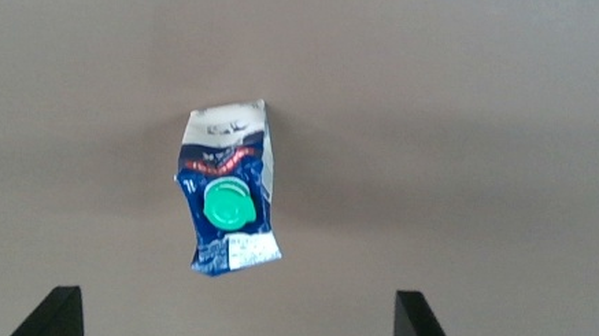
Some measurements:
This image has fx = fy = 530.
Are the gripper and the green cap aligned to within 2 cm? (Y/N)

N.

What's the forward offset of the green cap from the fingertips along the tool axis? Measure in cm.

About 18.4 cm.

